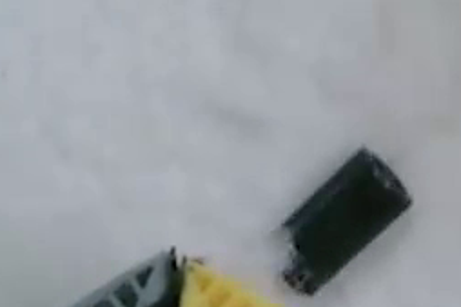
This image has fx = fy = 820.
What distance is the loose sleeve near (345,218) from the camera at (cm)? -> Somewhere near 18.7 centimetres.
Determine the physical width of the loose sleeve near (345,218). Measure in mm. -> That'd be about 18 millimetres.
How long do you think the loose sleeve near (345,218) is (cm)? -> About 3.5 centimetres.
